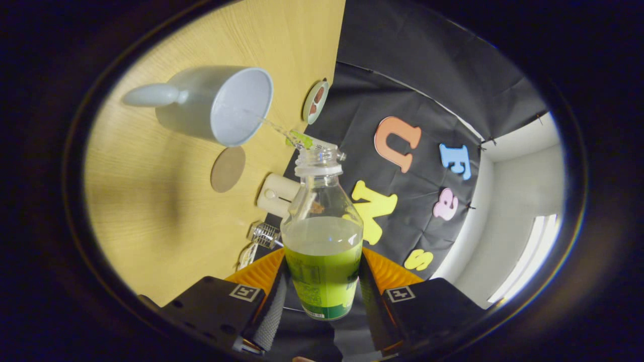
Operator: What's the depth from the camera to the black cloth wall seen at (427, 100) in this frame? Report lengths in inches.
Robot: 30.8 inches or so.
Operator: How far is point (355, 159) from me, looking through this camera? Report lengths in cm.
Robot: It's about 78.1 centimeters away.
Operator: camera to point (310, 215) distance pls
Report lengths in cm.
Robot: I'd estimate 10.7 centimeters.
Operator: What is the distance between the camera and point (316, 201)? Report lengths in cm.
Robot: Its depth is about 10.9 centimeters.
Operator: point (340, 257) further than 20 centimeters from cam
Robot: Nope
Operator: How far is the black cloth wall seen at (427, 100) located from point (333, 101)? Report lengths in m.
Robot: Around 0.667 meters, point to point.
